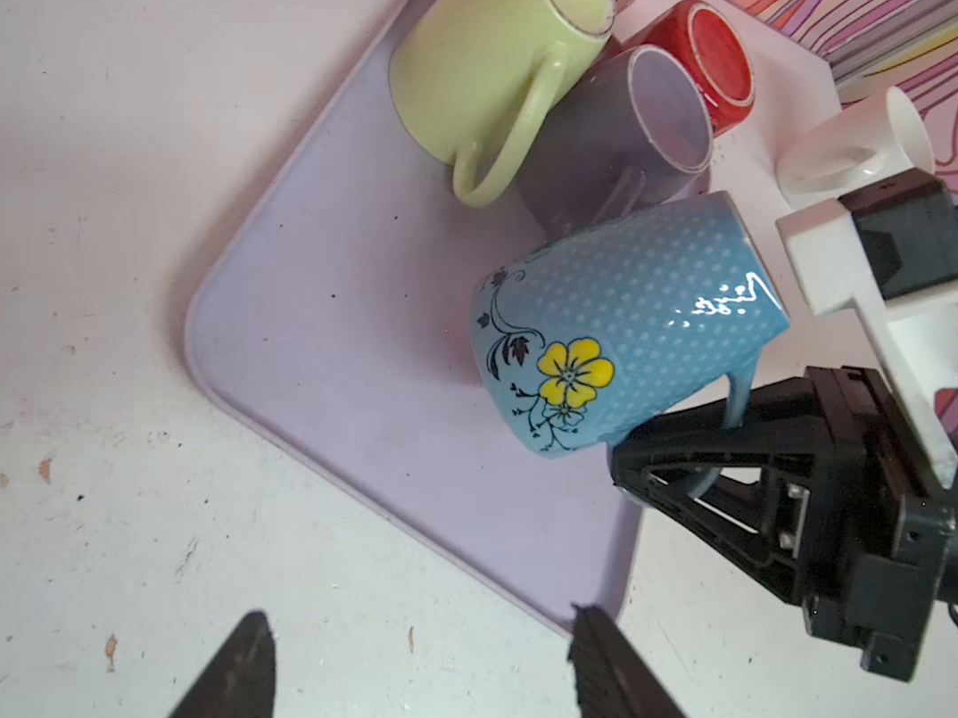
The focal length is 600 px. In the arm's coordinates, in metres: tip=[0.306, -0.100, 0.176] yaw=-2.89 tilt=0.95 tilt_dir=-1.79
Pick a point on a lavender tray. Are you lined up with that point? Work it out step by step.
Lavender tray: at (326, 347)
Spot straight below the gripper: (180, 589)
Offset right in the image ≈ 0.051 m
Offset up in the image ≈ 0.095 m
Image right, in the arm's axes = (cos(yaw), sin(yaw)) = (cos(-2.89), sin(-2.89)) = (-0.969, -0.249)
Image up, in the arm's axes = (-sin(yaw), cos(yaw)) = (0.249, -0.969)
Move = offset right * image right + offset up * image up = 0.051 * (-0.969, -0.249) + 0.095 * (0.249, -0.969) = (-0.026, -0.105) m
Goal = tip + move = (0.306, -0.100) + (-0.026, -0.105) = (0.280, -0.205) m
Distance to move = sqrt((-0.026)^2 + (-0.105)^2) = 0.108 m
Lined up (within 0.02 m)? 0.108 >= 0.02, so no
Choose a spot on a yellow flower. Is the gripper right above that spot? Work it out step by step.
Yellow flower: at (576, 369)
Spot straight below the gripper: (180, 589)
Offset right in the image ≈ 0.099 m
Offset up in the image ≈ 0.068 m
Image right, in the arm's axes = (cos(yaw), sin(yaw)) = (cos(-2.89), sin(-2.89)) = (-0.969, -0.249)
Image up, in the arm's axes = (-sin(yaw), cos(yaw)) = (0.249, -0.969)
Move = offset right * image right + offset up * image up = 0.099 * (-0.969, -0.249) + 0.068 * (0.249, -0.969) = (-0.079, -0.091) m
Goal = tip + move = (0.306, -0.100) + (-0.079, -0.091) = (0.227, -0.191) m
Distance to move = sqrt((-0.079)^2 + (-0.091)^2) = 0.121 m
Lined up (within 0.02 m)? 0.121 >= 0.02, so no
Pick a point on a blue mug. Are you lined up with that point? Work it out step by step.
Blue mug: at (642, 309)
Spot straight below the gripper: (180, 589)
Offset right in the image ≈ 0.108 m
Offset up in the image ≈ 0.084 m
Image right, in the arm's axes = (cos(yaw), sin(yaw)) = (cos(-2.89), sin(-2.89)) = (-0.969, -0.249)
Image up, in the arm's axes = (-sin(yaw), cos(yaw)) = (0.249, -0.969)
Move = offset right * image right + offset up * image up = 0.108 * (-0.969, -0.249) + 0.084 * (0.249, -0.969) = (-0.084, -0.108) m
Goal = tip + move = (0.306, -0.100) + (-0.084, -0.108) = (0.222, -0.208) m
Distance to move = sqrt((-0.084)^2 + (-0.108)^2) = 0.137 m
Lined up (within 0.02 m)? 0.137 >= 0.02, so no
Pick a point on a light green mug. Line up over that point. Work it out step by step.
Light green mug: at (511, 35)
Spot straight below the gripper: (180, 589)
Offset right in the image ≈ 0.098 m
Offset up in the image ≈ 0.222 m
Image right, in the arm's axes = (cos(yaw), sin(yaw)) = (cos(-2.89), sin(-2.89)) = (-0.969, -0.249)
Image up, in the arm's axes = (-sin(yaw), cos(yaw)) = (0.249, -0.969)
Move = offset right * image right + offset up * image up = 0.098 * (-0.969, -0.249) + 0.222 * (0.249, -0.969) = (-0.040, -0.240) m
Goal = tip + move = (0.306, -0.100) + (-0.040, -0.240) = (0.266, -0.340) m
Distance to move = sqrt((-0.040)^2 + (-0.240)^2) = 0.243 m
Lined up to begin with (within 0.02 m)? 0.243 >= 0.02, so no
